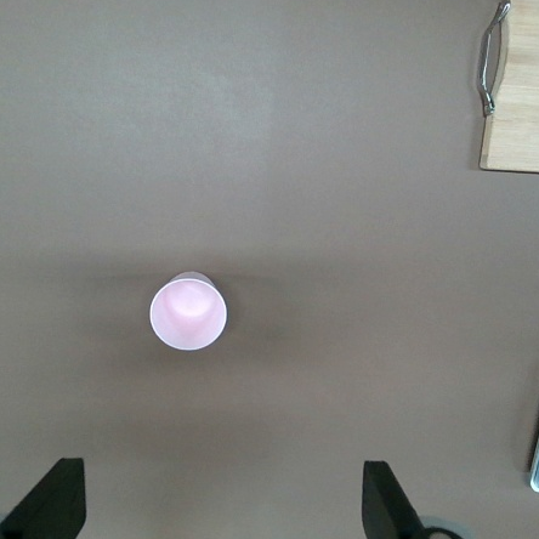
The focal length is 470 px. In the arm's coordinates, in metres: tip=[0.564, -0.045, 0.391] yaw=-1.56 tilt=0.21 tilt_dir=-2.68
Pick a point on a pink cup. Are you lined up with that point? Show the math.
Pink cup: at (188, 312)
Going straight down, the gripper lands at: (213, 252)
Offset right in the image ≈ -0.032 m
Offset up in the image ≈ -0.067 m
Image right, in the arm's axes = (cos(yaw), sin(yaw)) = (cos(-1.56), sin(-1.56)) = (0.011, -1.000)
Image up, in the arm's axes = (-sin(yaw), cos(yaw)) = (1.000, 0.011)
Move = offset right × image right + offset up × image up = -0.032 × (0.011, -1.000) + (-0.067) × (1.000, 0.011) = (-0.067, 0.031) m
Target = tip + move = (0.564, -0.045) + (-0.067, 0.031) = (0.497, -0.014) m
Distance to move = √((-0.067)² + 0.031²) = 0.074 m
Lined up (within 0.02 m)? 0.074 ≥ 0.02, so no
